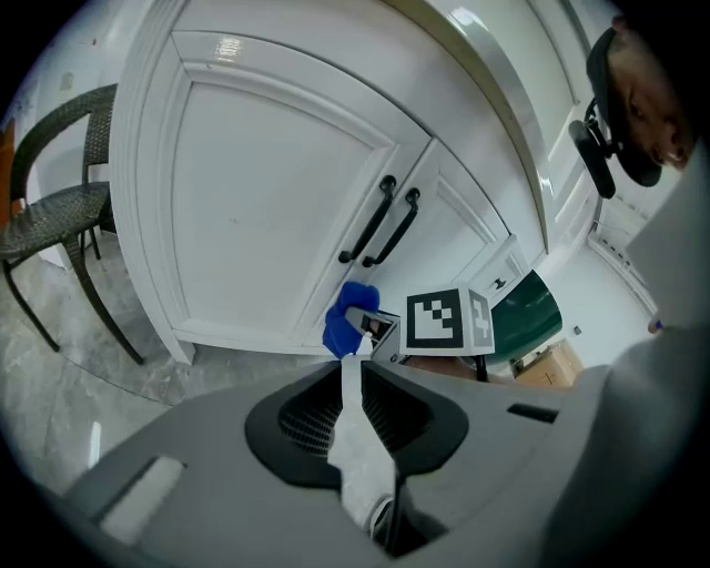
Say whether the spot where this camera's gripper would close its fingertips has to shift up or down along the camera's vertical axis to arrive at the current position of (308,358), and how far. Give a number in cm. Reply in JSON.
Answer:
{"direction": "down", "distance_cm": 22.6}

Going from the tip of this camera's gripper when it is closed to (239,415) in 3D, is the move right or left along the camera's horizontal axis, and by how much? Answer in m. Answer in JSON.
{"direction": "left", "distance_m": 0.051}

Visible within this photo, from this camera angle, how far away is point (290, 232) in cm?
18.9

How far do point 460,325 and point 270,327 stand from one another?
31.5 cm

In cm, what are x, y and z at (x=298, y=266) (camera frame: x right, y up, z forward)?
(-7.6, 1.8, 22.4)

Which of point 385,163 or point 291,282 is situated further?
point 291,282

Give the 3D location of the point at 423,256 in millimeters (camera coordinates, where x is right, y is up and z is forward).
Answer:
(116, 39, 269)

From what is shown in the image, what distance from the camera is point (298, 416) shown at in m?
0.062

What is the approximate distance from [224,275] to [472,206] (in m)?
0.380

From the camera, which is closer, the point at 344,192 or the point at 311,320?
the point at 344,192

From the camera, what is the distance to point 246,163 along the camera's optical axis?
126 millimetres

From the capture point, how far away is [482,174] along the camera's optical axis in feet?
0.594

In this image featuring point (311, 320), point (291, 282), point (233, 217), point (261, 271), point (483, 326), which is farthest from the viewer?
point (311, 320)

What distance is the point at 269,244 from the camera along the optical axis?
191 millimetres

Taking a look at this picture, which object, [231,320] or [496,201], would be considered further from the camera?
[231,320]

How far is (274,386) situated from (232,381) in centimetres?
51.9

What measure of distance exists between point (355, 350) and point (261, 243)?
21.6cm

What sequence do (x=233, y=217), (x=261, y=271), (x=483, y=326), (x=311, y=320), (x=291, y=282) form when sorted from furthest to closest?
1. (x=311, y=320)
2. (x=291, y=282)
3. (x=261, y=271)
4. (x=233, y=217)
5. (x=483, y=326)

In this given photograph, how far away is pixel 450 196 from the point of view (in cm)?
20.0

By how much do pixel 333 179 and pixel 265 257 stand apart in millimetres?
128

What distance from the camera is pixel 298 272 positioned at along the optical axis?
23.0 cm

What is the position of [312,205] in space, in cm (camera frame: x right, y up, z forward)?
(-4.6, 8.2, 17.4)

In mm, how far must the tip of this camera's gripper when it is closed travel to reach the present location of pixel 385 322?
87

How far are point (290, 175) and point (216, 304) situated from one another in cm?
23.4

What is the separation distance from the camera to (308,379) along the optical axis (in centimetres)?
7.9

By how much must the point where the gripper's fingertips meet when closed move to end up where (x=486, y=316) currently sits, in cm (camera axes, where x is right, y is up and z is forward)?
(12.2, 1.7, 2.8)

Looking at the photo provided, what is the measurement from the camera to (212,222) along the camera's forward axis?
0.151 metres
